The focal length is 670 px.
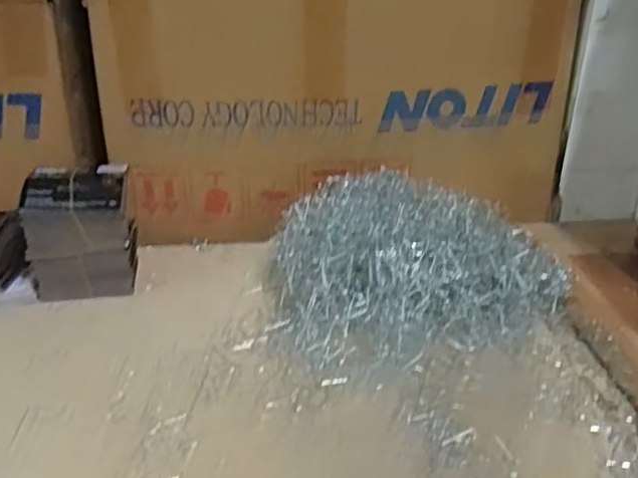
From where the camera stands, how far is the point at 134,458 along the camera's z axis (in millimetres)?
527

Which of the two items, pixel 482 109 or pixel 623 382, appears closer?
pixel 623 382

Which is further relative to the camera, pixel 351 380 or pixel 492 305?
pixel 492 305

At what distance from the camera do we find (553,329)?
690 mm

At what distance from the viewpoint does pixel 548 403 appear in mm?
594

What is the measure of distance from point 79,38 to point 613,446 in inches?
26.76

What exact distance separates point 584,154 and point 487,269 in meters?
0.299

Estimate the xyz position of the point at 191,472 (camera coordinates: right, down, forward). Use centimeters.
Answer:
(-9.9, 18.1, 51.7)

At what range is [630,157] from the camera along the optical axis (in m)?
0.878

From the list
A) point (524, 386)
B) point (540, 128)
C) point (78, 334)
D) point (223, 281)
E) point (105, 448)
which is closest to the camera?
point (105, 448)

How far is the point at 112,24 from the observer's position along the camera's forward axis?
0.735 metres

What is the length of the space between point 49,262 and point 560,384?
1.716 ft

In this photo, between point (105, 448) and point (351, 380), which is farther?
point (351, 380)

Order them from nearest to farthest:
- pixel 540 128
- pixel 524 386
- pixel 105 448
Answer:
pixel 105 448 → pixel 524 386 → pixel 540 128

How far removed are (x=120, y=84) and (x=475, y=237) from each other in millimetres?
434

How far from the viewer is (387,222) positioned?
2.189ft

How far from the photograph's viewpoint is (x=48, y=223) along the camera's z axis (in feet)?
2.203

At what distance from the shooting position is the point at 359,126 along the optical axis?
80.6 centimetres

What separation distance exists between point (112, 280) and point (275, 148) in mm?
249

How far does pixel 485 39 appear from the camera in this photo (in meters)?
0.786

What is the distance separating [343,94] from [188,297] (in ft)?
0.967

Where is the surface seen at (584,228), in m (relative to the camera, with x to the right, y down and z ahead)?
(0.354, -0.014, 0.890)

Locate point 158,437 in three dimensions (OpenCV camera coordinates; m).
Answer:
(-0.132, 0.162, 0.548)
